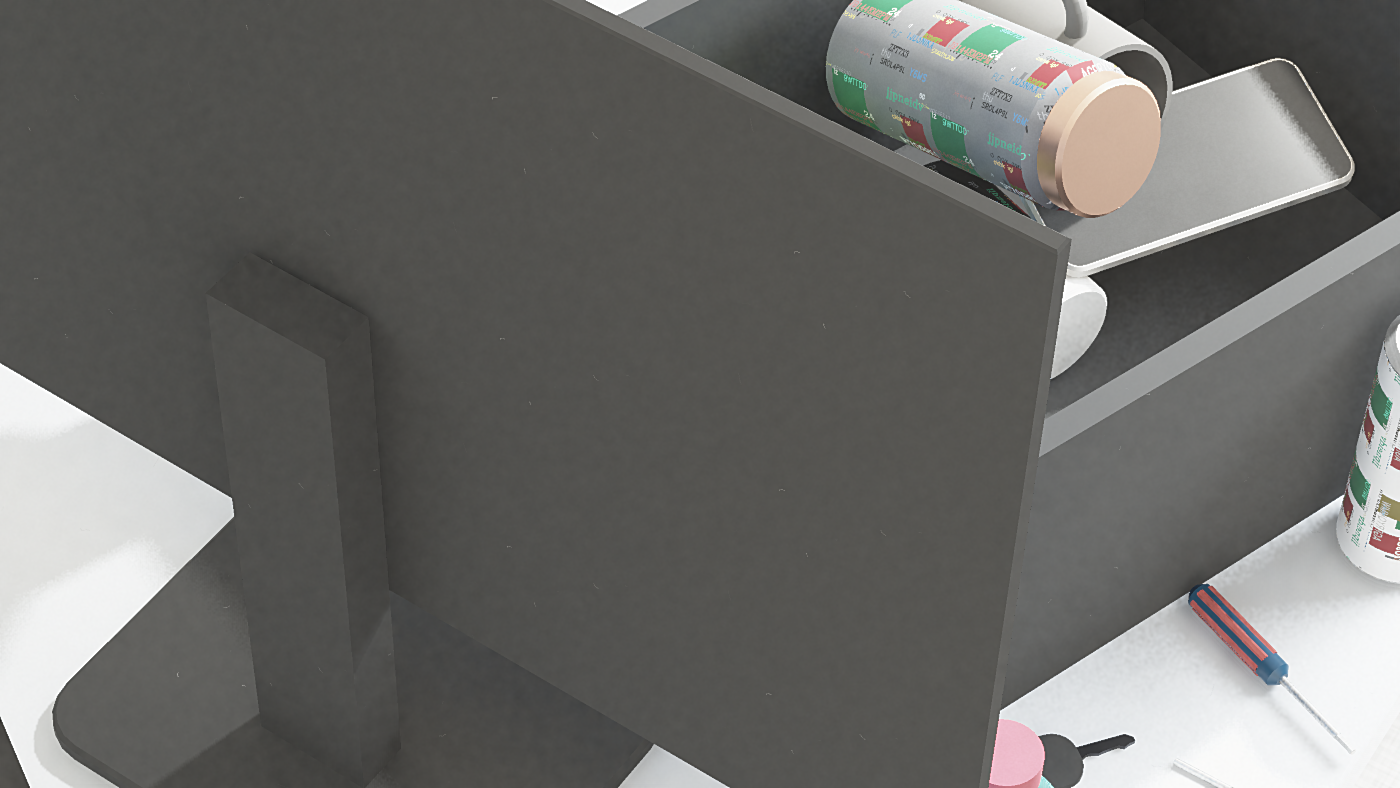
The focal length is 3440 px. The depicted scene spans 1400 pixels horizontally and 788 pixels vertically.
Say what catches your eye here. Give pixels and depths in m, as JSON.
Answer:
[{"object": "screwdriver", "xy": [1252, 649], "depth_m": 1.483}, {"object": "jar", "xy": [996, 101], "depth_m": 1.454}]

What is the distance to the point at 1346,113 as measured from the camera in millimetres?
1651

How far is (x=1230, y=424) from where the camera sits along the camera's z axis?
1435 millimetres

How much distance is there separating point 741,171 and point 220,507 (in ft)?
1.782

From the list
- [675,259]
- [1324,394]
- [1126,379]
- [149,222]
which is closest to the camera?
[675,259]

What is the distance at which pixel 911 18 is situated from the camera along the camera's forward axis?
1.504 m

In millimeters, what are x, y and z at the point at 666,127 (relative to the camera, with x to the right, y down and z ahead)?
(-10, -83, 1066)

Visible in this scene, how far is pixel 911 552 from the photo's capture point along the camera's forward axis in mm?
1135

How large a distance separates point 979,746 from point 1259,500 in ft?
1.173

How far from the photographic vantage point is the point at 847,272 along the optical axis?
3.476 feet

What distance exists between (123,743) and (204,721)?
0.035m

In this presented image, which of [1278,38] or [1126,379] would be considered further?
[1278,38]

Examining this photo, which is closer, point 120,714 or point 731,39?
point 120,714

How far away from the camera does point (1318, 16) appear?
5.362ft

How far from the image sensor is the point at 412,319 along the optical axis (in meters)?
1.224

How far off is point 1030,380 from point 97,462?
2.079 ft

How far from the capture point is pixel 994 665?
1.149 meters

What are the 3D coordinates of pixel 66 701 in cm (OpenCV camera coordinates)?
(-26.8, 13.0, 145.4)
